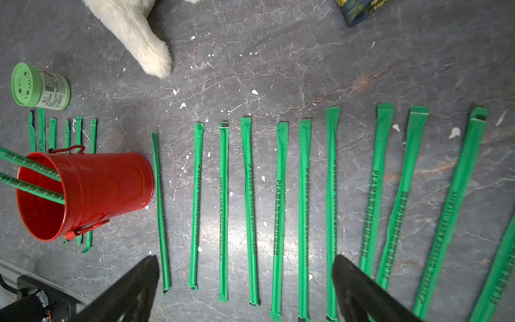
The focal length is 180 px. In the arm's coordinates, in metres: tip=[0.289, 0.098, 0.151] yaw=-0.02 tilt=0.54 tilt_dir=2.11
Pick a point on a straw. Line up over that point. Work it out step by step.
Straw: at (43, 193)
Going straight down, the gripper lands at: (282, 203)
Error right in the image ≈ -0.266 m
Error up in the image ≈ 0.013 m
Image right, in the arm's axes = (cos(yaw), sin(yaw)) = (cos(-0.02), sin(-0.02)) = (1.000, -0.020)
Image up, in the arm's axes = (-sin(yaw), cos(yaw)) = (0.020, 1.000)
Move = error right · image right + error up · image up = -0.266 · (1.000, -0.020) + 0.013 · (0.020, 1.000) = (-0.266, 0.018) m
New position = tip + move = (0.289, 0.098) + (-0.266, 0.018) = (0.023, 0.116) m
Distance to move = √((-0.266)² + 0.018²) = 0.267 m
Lined up to begin with (within 0.02 m)? 0.267 ≥ 0.02, so no
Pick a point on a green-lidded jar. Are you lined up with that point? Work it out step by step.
Green-lidded jar: at (40, 88)
Going straight down, the gripper lands at: (282, 203)
Error right in the image ≈ -0.402 m
Error up in the image ≈ 0.162 m
Image right, in the arm's axes = (cos(yaw), sin(yaw)) = (cos(-0.02), sin(-0.02)) = (1.000, -0.020)
Image up, in the arm's axes = (-sin(yaw), cos(yaw)) = (0.020, 1.000)
Move = error right · image right + error up · image up = -0.402 · (1.000, -0.020) + 0.162 · (0.020, 1.000) = (-0.399, 0.170) m
New position = tip + move = (0.289, 0.098) + (-0.399, 0.170) = (-0.110, 0.268) m
Distance to move = √((-0.399)² + 0.170²) = 0.434 m
Lined up (within 0.02 m)? 0.434 ≥ 0.02, so no
